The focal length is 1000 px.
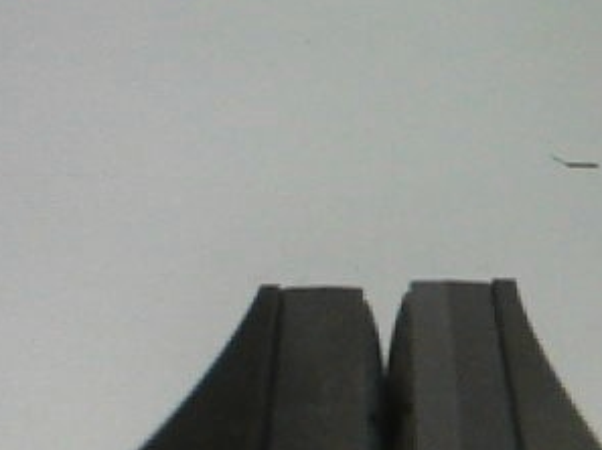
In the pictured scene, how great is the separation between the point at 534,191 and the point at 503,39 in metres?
0.424

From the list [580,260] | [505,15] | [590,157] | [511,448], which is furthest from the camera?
[505,15]

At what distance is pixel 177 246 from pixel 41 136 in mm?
404

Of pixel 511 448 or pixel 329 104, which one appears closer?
pixel 511 448

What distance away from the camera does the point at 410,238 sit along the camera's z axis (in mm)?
1408

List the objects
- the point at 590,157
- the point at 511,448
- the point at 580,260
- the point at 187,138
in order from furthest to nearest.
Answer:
the point at 187,138
the point at 590,157
the point at 580,260
the point at 511,448

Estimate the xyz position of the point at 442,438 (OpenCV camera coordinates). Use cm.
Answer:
(1.5, 2.2, 10.8)

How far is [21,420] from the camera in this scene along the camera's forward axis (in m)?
1.270

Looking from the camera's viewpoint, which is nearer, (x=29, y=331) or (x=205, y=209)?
(x=29, y=331)

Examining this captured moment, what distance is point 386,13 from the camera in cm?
188.1

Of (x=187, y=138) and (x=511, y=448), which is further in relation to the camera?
(x=187, y=138)

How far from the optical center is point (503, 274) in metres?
1.327

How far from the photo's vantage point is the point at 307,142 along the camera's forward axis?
5.263 feet

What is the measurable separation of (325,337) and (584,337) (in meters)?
1.185

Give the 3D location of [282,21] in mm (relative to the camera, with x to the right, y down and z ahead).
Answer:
(-37, -391, 1901)

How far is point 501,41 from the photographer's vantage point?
69.11 inches

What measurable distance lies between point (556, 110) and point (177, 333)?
699 millimetres

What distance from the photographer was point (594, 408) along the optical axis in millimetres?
1158

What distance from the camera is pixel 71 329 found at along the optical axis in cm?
137.1

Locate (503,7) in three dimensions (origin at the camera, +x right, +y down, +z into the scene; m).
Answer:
(0.383, -0.411, 1.840)

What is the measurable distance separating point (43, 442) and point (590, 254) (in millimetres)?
723

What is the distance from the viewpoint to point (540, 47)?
1722 mm

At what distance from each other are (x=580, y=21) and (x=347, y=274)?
742 mm
